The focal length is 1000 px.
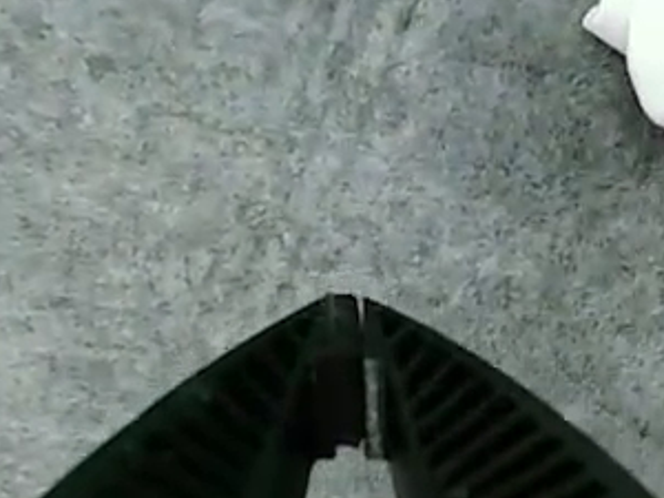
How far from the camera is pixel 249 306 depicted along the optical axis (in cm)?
18.4

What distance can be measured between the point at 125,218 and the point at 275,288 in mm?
29

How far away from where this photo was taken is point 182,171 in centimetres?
17.3

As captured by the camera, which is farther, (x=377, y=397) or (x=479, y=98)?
(x=479, y=98)

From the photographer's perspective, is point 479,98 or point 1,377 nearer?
point 479,98

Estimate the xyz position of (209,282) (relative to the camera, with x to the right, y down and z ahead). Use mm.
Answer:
(-22, 6, 182)

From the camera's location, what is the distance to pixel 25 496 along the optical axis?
0.684ft

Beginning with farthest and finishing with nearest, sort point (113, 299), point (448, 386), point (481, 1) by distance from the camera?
point (113, 299) → point (481, 1) → point (448, 386)

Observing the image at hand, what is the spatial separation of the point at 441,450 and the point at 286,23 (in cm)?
8.2

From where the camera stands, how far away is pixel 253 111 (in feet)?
0.547

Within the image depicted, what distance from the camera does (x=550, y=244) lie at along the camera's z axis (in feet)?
0.571

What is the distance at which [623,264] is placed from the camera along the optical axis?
0.175m

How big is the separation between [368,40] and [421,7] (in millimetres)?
10

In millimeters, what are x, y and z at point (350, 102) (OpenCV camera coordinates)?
(3, -24, 165)

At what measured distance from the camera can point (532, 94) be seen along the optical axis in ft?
0.530

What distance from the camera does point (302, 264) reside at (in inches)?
7.07

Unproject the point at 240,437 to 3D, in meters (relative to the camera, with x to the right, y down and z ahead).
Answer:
(-0.009, 0.019, 0.106)

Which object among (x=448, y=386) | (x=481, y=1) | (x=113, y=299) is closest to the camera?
(x=448, y=386)

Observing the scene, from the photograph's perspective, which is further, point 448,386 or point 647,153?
point 647,153

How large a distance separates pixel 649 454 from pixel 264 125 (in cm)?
9.8

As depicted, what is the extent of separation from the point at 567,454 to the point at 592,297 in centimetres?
8.3

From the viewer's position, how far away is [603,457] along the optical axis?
0.098 m

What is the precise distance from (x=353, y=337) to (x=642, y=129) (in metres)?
0.069
